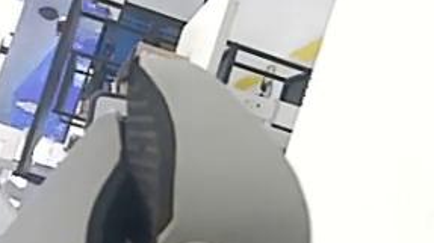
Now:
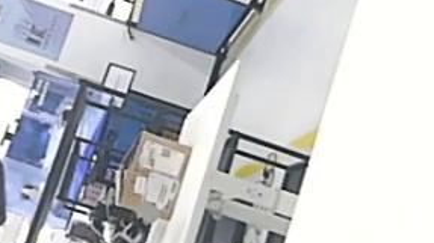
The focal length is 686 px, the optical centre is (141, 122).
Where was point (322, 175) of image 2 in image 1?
[325, 79]
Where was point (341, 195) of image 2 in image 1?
[344, 98]
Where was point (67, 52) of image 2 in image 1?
out of view
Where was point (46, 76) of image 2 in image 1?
out of view
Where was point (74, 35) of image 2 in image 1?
out of view
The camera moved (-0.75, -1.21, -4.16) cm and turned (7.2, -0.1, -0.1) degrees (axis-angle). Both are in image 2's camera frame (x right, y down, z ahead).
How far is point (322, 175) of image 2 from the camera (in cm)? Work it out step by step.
Match in image 1: (325, 79)
Lens distortion: small
Corrected for the turn = (325, 79) rotated by (-7.2, 0.1, 0.1) degrees = (326, 166)
Disparity in y = 166 - 175 = -9 px, too small to triangulate
Estimated depth ~ 63.2 cm
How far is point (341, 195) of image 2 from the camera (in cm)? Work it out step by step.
Match in image 1: (344, 98)
Lens distortion: small
Corrected for the turn = (344, 98) rotated by (-7.2, 0.1, 0.1) degrees = (346, 185)
Disparity in y = 185 - 195 = -10 px
Pixels from centre = 185 - 122 = 63 px
Depth = (focal length * move down - pixels from centre * move ahead) / disparity = (686 * (-1.21) - 63 * (-4.16)) / (-10) = (-830.06 - (-262.08)) / (-10) = -567.98 / (-10) = 56.8 cm
